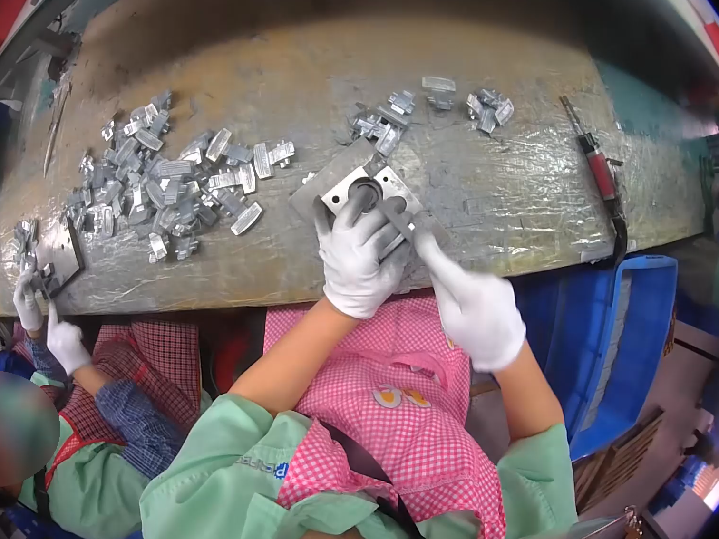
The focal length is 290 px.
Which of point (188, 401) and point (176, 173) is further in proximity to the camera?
point (188, 401)

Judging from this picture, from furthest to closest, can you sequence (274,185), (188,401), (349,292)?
(188,401)
(274,185)
(349,292)

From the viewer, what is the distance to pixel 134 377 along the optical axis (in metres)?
0.467

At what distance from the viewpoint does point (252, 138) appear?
13.50 inches

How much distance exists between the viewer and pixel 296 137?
345mm

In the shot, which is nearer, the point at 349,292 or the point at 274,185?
the point at 349,292

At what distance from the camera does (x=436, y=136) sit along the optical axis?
1.145 feet

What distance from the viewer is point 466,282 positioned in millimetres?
254

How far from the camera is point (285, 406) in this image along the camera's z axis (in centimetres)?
32.7

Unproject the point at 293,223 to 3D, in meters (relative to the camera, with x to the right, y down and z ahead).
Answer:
(-0.082, -0.057, 0.355)

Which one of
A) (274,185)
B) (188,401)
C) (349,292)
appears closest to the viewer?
(349,292)

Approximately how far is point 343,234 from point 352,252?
2.2 cm

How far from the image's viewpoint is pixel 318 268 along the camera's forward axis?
0.369 meters

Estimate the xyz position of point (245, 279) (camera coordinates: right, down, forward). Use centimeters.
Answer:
(-15.0, 1.3, 36.6)

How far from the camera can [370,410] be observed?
0.272 meters

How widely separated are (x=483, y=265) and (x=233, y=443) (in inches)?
14.48

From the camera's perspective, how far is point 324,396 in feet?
1.131

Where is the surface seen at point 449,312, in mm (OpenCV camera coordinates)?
(87, 42, 270)

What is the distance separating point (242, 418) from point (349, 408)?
11.4cm

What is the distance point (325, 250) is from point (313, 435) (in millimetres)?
192

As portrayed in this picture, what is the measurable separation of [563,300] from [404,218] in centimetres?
56.4

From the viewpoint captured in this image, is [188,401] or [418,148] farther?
[188,401]

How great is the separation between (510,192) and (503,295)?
0.187 metres
